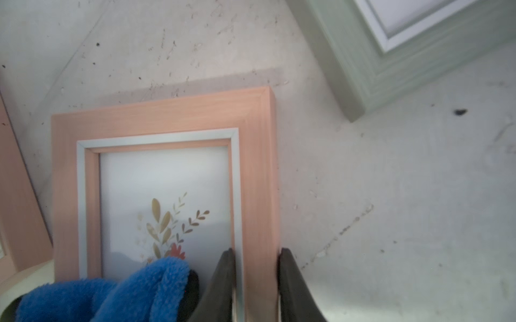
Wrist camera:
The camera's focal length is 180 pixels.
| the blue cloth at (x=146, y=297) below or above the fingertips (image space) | below |
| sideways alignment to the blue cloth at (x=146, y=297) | left by 59 millimetres |
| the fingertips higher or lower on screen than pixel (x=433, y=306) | higher |
